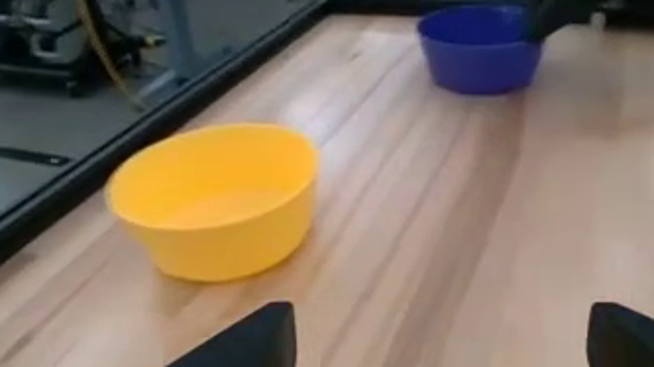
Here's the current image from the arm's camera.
Looking at the picture, would you say the dark blue bowl at (482, 55) is left or right of the yellow bowl at (211, 193)?
right
Hey, quick question: would the yellow bowl at (211, 193) be narrow enough for the gripper if the fingers open to 8 centimetres? Reply YES or NO.
NO.
To get to the yellow bowl at (211, 193), what vertical direction in the photo does the dark blue bowl at (482, 55) need to move in?
down
